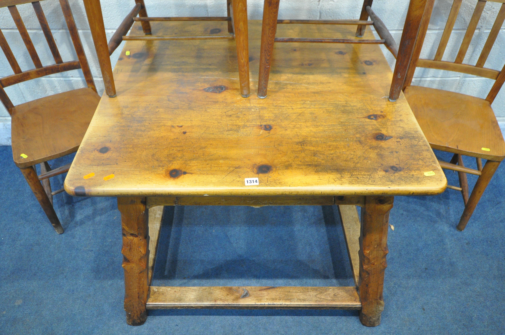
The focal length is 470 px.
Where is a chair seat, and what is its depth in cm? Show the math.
Position in the image: (51, 125)
Endpoints: (12, 153), (97, 94)
Apparent size = sqrt((97 - 12)^2 + (153 - 94)^2) = 103 px
Physical size: about 41.4 cm
Depth = focal length * physical size / apparent size = 470 * 41.4 / 103 = 188.9 cm
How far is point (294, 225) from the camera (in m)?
2.123
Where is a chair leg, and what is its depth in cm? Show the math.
Position in the image: (477, 192)
Endpoints: (458, 230), (493, 161)
Apparent size = sqrt((493 - 458)^2 + (230 - 161)^2) = 77 px
Physical size: about 31.3 cm
Depth = focal length * physical size / apparent size = 470 * 31.3 / 77 = 191.1 cm
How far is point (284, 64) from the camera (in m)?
1.773
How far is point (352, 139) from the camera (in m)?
1.455
